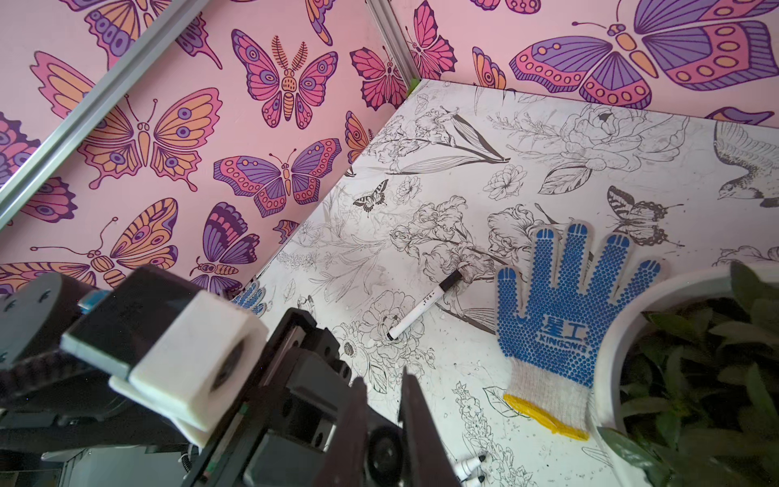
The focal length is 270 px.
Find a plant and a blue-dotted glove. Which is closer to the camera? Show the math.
Plant: pixel (699, 389), depth ≈ 14.0 cm
Blue-dotted glove: pixel (550, 335), depth ≈ 30.7 cm
Compare the depths: 14.0 < 30.7
Answer: plant
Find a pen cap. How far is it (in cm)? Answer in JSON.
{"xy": [455, 276], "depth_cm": 38.9}
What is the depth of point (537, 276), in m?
0.34
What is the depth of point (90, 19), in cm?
41.1
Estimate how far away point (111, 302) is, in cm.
8.6
